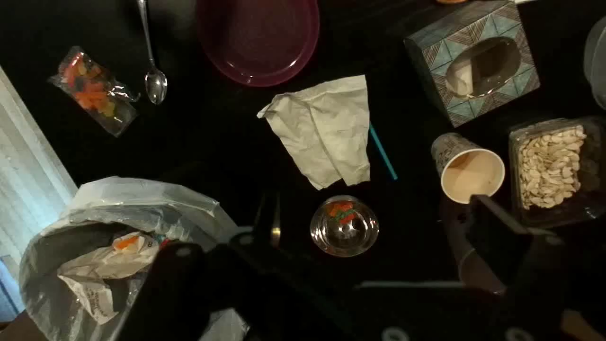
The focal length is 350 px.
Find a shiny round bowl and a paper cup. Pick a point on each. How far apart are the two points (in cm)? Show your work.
Shiny round bowl: pixel (343, 226), depth ≈ 65.5 cm
Paper cup: pixel (470, 166), depth ≈ 59.5 cm
Offset in the image plane ≈ 23.8 cm
Depth offset = 65.5 − 59.5 = 6.0 cm
Straight-line distance = √(offset in the image plane² + depth offset²) = √(23.8² + 6.0²) = 24.5 cm
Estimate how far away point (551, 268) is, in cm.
9.4
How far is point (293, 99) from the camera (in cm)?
59.0
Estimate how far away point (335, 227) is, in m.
0.649
